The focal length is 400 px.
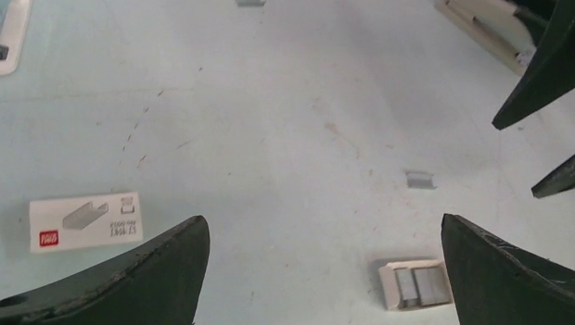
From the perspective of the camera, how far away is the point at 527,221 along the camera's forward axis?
0.354 meters

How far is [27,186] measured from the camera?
25.3 cm

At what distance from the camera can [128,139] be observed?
0.286 m

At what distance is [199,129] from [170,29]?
10.2 cm

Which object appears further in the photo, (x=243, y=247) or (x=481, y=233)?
(x=243, y=247)

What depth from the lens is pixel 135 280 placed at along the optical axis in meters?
0.096

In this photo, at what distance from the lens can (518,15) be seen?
0.448 m

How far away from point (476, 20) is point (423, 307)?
38.2 cm

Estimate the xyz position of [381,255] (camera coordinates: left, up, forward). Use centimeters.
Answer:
(-7.2, -7.0, 29.3)

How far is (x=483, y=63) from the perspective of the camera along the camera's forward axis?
46.7 centimetres

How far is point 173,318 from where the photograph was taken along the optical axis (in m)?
0.117

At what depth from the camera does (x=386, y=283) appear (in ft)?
0.912

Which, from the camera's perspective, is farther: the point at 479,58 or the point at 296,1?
the point at 479,58

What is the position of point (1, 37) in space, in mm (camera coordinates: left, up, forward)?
(190, 83, 291)

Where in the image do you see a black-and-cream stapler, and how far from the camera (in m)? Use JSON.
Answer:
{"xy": [491, 10], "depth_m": 0.460}

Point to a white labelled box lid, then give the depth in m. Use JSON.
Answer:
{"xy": [84, 221], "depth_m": 0.234}

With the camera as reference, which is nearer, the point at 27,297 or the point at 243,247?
the point at 27,297

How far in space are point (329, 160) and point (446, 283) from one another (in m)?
0.132

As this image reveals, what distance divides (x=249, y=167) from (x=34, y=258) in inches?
5.54
